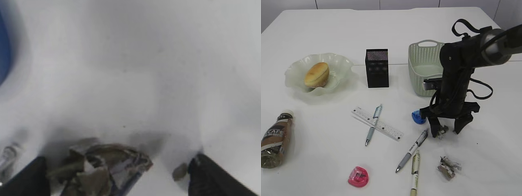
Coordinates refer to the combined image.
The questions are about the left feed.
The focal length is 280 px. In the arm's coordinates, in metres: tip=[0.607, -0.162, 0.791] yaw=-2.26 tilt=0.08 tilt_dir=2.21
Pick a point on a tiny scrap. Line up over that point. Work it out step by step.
Tiny scrap: pixel (179, 171)
Going straight down, the gripper lands at: (117, 164)
Error right in the picture ≈ 0.025 m
Error up in the picture ≈ -0.002 m
Picture right, in the arm's axes = (cos(yaw), sin(yaw)) = (cos(-2.26), sin(-2.26)) = (-0.636, -0.772)
Picture up, in the arm's axes = (-sin(yaw), cos(yaw)) = (0.772, -0.636)
Move = error right * picture right + error up * picture up = 0.025 * (-0.636, -0.772) + (-0.002) * (0.772, -0.636) = (-0.017, -0.018) m
Target = tip + move = (0.607, -0.162) + (-0.017, -0.018) = (0.590, -0.180) m
Distance to move = sqrt((-0.017)^2 + (-0.018)^2) = 0.025 m
Lined up to begin with (within 0.02 m)? 0.025 >= 0.02, so no
